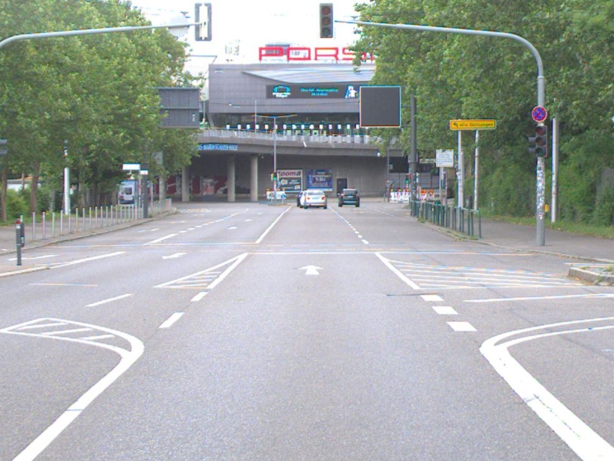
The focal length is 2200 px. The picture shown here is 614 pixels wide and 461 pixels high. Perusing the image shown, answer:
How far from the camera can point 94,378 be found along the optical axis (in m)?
17.5

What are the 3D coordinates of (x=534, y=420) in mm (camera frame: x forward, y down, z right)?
(14584, 1246, 1506)

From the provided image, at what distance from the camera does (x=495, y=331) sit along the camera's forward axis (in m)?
23.4

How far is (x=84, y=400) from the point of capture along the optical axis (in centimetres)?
1576

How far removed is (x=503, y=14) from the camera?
66.9m

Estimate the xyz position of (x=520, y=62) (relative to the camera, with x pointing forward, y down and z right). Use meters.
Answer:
(74.83, -5.68, 7.27)

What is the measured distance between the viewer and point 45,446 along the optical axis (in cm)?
1290

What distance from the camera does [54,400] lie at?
15.8 metres

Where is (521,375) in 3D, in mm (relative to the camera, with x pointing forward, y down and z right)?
(17887, 1169, 1743)

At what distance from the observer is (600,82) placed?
6370cm

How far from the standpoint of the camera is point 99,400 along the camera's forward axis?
15719 millimetres

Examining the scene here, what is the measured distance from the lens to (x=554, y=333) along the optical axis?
23.2 meters

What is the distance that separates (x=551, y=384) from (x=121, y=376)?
3.40m
